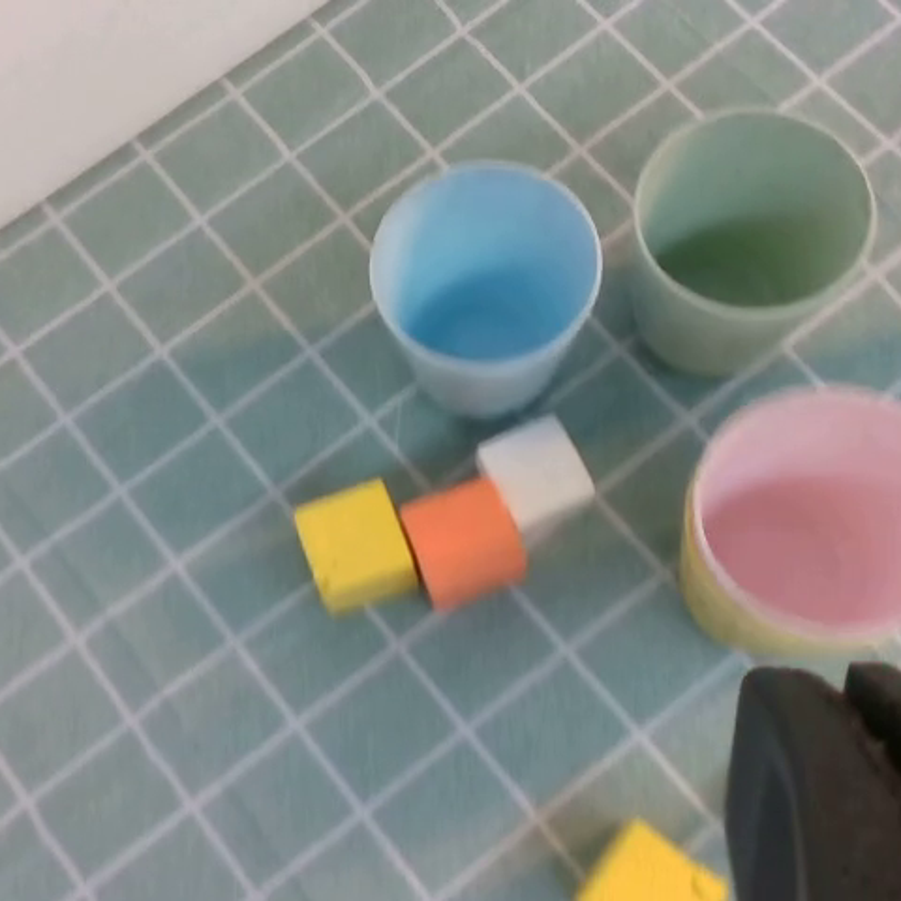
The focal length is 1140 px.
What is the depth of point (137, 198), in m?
0.501
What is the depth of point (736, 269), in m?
0.467
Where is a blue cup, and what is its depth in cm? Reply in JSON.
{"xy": [485, 258], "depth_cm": 44.0}
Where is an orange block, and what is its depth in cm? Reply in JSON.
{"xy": [464, 535], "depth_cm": 40.0}
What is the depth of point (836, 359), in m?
0.452
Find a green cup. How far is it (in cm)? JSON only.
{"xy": [755, 205], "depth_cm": 43.8}
